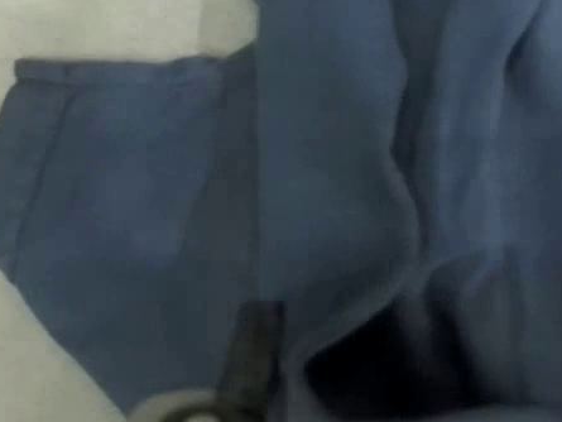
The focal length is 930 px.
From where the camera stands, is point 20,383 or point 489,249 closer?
point 489,249

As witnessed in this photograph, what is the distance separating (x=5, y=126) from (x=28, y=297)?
0.152ft

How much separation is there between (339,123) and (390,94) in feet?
0.04

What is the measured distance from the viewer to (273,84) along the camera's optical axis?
0.676 ft

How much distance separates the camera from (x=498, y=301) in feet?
0.67

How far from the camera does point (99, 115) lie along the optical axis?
0.787ft

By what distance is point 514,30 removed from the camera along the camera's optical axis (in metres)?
0.19

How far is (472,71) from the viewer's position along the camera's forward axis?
18.6 cm

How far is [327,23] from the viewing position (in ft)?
0.64

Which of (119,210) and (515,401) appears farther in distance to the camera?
(119,210)

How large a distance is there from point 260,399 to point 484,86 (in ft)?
0.30

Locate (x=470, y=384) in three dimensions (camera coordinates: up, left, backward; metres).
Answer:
(-0.040, -0.044, -0.210)

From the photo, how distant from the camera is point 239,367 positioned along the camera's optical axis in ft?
0.43

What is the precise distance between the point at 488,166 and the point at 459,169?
1.1 centimetres

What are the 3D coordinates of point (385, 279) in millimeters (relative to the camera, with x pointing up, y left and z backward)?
(-14, -21, -186)

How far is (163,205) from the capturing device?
241mm

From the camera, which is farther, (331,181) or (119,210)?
(119,210)

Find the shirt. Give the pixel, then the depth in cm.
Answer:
[325,33], 19.5 cm
